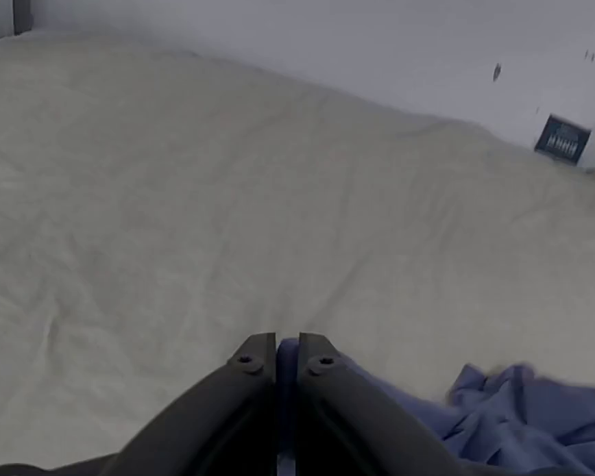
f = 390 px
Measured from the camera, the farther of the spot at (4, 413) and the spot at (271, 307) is the spot at (271, 307).
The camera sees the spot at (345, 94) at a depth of 976 millimetres.
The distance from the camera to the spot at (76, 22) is 1025 millimetres.
